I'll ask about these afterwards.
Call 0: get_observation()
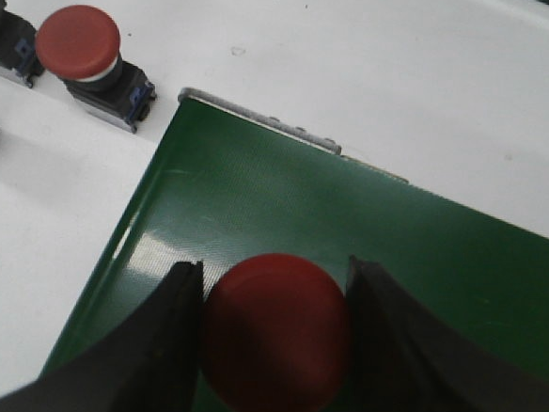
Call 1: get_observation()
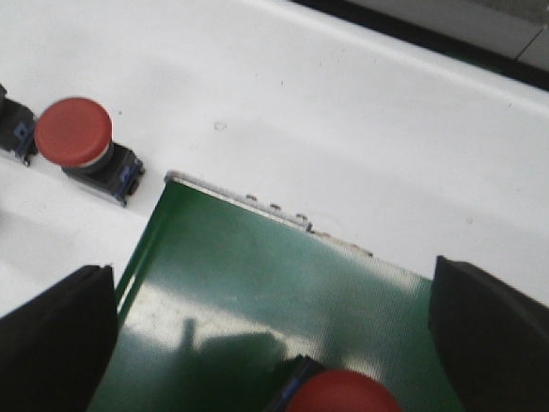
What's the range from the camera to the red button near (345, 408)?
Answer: 6.1in
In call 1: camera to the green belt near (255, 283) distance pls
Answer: 8.8in
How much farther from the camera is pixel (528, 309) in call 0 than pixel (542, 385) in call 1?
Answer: 4.9in
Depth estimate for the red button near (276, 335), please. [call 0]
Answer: 4.4in
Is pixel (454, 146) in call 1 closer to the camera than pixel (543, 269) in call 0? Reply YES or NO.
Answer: NO
